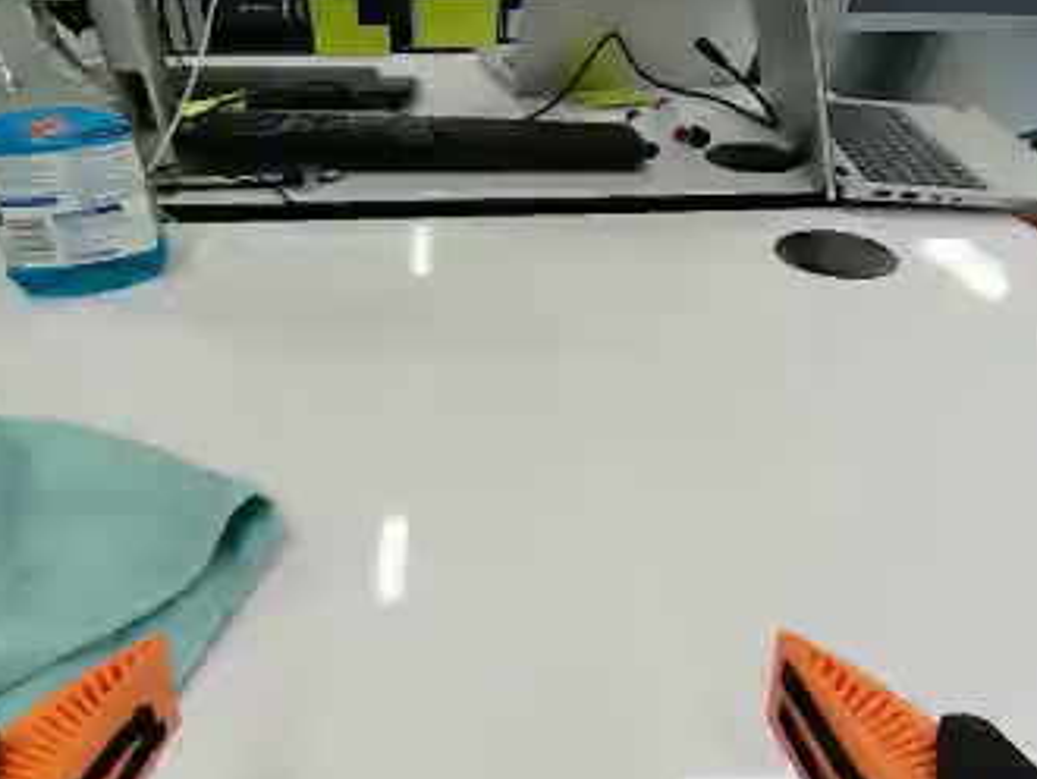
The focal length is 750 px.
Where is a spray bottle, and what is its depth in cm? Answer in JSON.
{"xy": [58, 139], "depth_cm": 46.8}
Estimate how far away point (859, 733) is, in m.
0.140
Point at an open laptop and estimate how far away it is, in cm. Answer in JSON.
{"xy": [903, 152], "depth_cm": 71.2}
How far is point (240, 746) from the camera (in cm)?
25.7
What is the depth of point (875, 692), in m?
0.148
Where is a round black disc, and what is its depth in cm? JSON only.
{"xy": [837, 252], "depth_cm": 58.4}
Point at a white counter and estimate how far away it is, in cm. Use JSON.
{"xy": [526, 469], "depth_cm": 37.9}
